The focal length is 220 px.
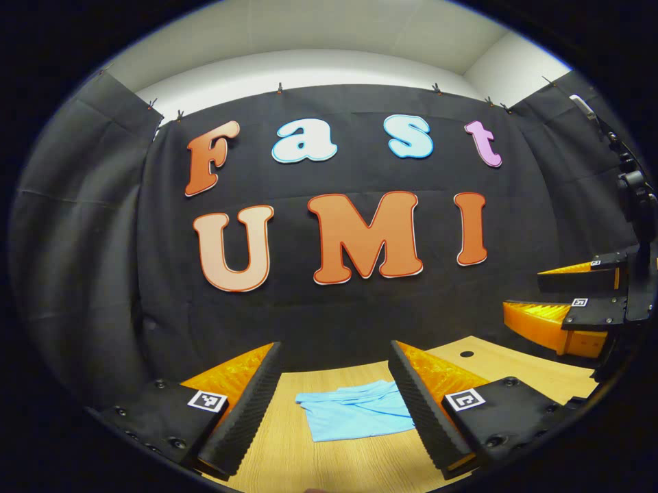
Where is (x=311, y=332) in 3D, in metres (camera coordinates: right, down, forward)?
(-0.060, 0.326, 0.680)

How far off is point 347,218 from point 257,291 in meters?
0.40

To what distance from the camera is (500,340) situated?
0.67 metres

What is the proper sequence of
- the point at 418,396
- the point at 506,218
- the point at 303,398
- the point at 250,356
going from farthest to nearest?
the point at 506,218
the point at 303,398
the point at 250,356
the point at 418,396

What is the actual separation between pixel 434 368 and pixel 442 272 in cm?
67.2

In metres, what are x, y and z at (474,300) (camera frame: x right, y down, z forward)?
(0.551, 0.230, 0.674)

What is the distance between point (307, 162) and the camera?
2.311ft

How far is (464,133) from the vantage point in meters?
0.67

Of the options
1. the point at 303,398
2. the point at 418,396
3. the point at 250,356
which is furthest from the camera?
the point at 303,398

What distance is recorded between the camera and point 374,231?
67.7 centimetres

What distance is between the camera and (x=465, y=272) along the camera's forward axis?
2.208ft

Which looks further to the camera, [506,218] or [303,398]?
[506,218]

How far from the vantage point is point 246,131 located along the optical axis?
28.64 inches

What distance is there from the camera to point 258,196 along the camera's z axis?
0.71 metres

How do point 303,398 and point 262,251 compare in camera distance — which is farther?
point 262,251

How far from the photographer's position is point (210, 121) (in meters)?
0.75

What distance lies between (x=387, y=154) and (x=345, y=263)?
1.498ft

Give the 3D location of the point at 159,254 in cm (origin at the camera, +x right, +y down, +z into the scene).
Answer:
(-69.5, 2.9, 70.1)

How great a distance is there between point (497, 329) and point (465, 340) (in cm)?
16.9

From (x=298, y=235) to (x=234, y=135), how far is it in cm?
56.5

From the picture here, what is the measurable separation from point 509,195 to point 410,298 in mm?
651

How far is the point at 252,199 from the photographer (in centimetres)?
71.0
